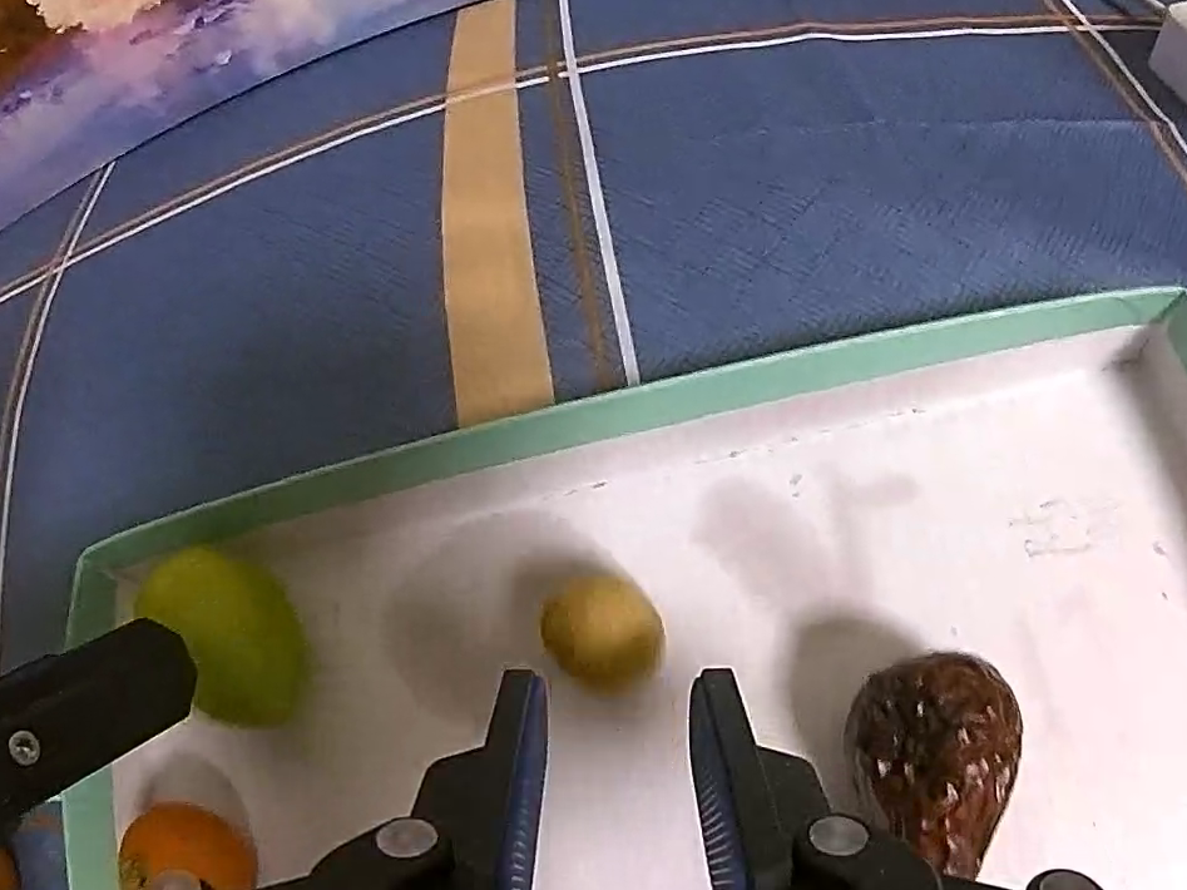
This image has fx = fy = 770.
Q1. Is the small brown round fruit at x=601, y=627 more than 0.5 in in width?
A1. yes

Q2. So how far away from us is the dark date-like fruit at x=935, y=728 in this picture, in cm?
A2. 12 cm

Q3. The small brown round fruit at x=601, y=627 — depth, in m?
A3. 0.15 m

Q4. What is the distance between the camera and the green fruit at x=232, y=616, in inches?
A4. 6 in

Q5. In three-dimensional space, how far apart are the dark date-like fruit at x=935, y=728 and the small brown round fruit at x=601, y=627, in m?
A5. 0.07 m

